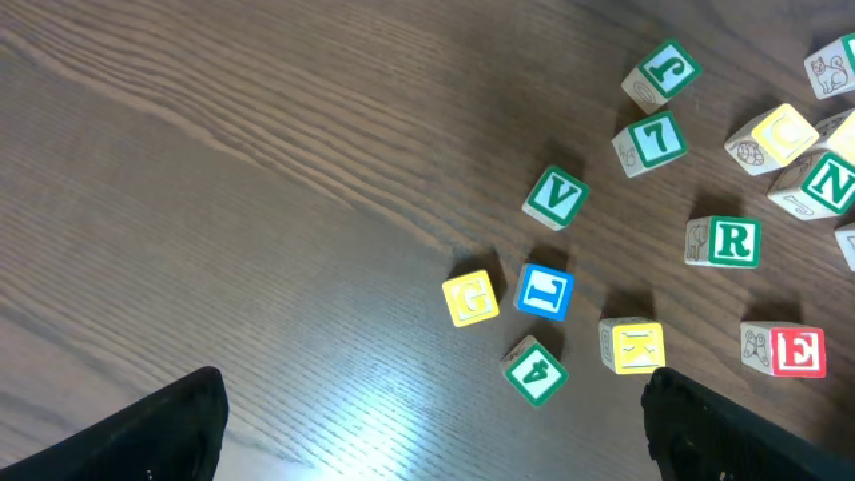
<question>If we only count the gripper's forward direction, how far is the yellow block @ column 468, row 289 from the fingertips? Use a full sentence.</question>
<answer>The remaining forward travel before the fingers are even with the yellow block @ column 468, row 289 is 16.4 cm.</answer>
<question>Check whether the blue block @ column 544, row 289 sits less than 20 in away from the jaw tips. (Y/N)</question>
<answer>Y</answer>
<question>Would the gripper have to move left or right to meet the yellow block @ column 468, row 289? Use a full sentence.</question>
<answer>Relative to the end effector, the yellow block @ column 468, row 289 falls on the right.</answer>
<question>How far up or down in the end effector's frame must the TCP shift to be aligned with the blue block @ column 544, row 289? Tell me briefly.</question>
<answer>Go 7.4 cm down.</answer>
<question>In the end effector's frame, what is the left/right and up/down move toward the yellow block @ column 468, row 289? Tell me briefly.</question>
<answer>Shift 2.4 cm right and 7.7 cm down.</answer>
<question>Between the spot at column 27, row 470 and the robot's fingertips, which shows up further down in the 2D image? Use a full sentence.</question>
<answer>In the 2D image, the spot at column 27, row 470 appears further down.</answer>
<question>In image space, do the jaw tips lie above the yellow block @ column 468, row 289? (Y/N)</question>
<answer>N.</answer>
